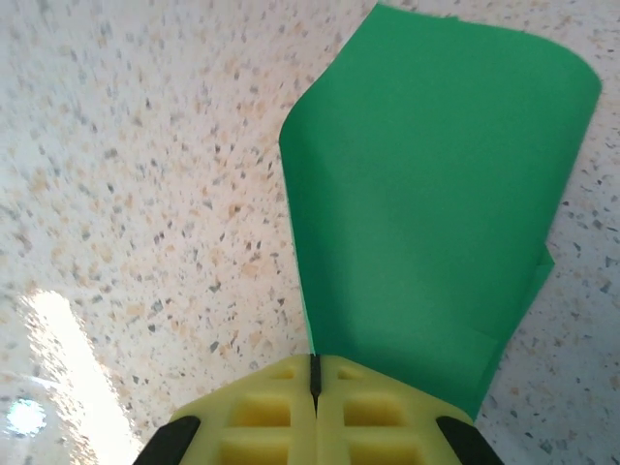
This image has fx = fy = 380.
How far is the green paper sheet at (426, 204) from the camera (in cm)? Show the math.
Physical size ≈ 8.7 cm
Edge pixels: (283, 164), (544, 237)
Size in the image = √((544 - 283)² + (237 - 164)²) = 271 px
Depth = focal length × physical size / size in the image = 380 × 8.7 / 271 = 12.2 cm
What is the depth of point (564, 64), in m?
0.140
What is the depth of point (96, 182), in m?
0.123
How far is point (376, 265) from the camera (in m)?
0.113
